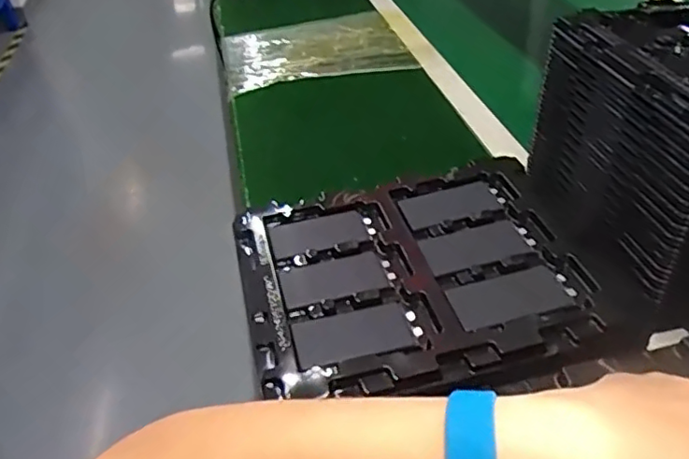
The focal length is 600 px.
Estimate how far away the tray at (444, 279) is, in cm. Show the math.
Edges: (254, 359), (598, 285)
Physical span ~ 28.2 cm
Apparent span = sqrt((598 - 254)**2 + (359 - 285)**2) = 352 px
Depth = focal length * physical span / apparent span = 600 * 28.2 / 352 = 48.1 cm
